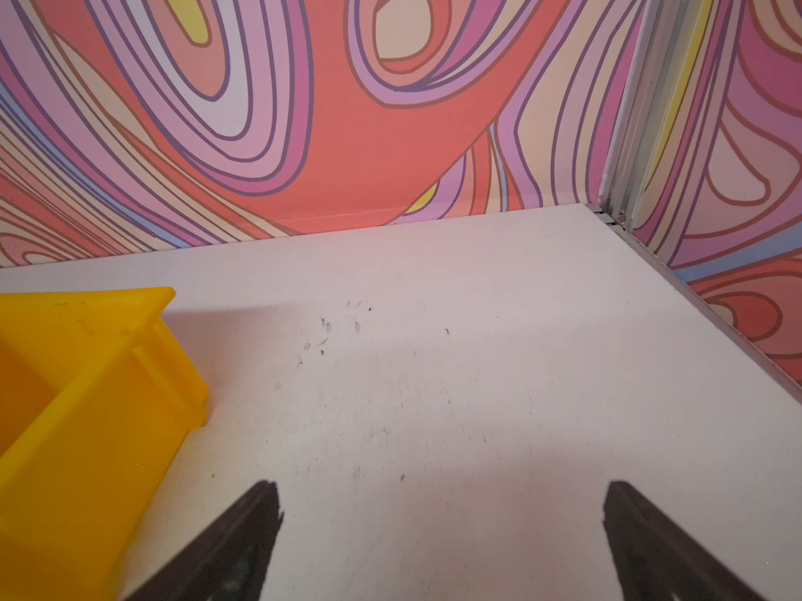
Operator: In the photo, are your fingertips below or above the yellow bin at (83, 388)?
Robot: Below.
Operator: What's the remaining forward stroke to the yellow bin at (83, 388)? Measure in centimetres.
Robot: 5.7 centimeters.
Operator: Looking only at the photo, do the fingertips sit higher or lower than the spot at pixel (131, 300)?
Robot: Lower.
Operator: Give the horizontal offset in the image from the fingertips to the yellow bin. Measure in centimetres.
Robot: 14.8 centimeters to the left.
